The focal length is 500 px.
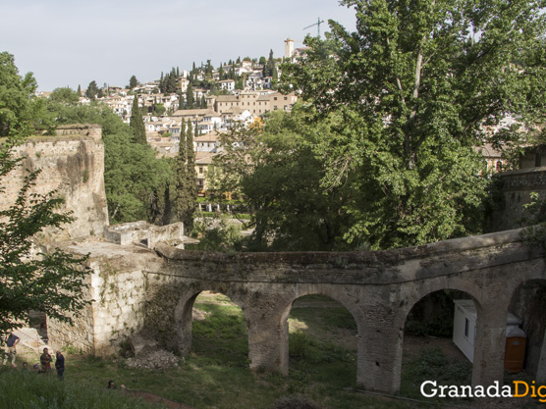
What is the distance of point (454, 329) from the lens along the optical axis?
17.5m

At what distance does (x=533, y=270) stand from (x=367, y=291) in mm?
4451

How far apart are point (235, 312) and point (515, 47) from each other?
1462 cm

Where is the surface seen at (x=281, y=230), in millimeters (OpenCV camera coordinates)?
(445, 1367, 26537)

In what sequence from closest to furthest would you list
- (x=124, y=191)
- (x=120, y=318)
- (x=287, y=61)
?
(x=120, y=318), (x=287, y=61), (x=124, y=191)

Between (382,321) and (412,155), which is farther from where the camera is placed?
(412,155)

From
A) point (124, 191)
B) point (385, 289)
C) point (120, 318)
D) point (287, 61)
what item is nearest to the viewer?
point (385, 289)

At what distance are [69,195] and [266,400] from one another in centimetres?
1660

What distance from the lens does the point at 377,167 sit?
1723 centimetres

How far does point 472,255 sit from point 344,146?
6231 millimetres

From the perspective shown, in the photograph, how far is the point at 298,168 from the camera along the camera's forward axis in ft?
85.4

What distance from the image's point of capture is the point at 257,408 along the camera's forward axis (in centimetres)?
1230

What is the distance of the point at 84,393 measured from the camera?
8972mm

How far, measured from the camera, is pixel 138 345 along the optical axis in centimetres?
1539

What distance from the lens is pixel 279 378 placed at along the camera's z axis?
14.0 meters

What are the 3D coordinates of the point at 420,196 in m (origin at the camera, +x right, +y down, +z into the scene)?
(5.06, -0.27, 17.02)

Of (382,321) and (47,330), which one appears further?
(47,330)

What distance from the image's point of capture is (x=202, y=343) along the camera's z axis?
16.9 m

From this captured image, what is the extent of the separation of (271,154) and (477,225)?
15458 millimetres

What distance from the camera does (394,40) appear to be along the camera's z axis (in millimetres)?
17198

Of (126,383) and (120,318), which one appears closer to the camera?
(126,383)

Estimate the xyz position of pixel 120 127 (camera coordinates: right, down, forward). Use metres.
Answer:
(-12.94, -6.49, 41.82)

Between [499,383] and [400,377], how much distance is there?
8.75 ft
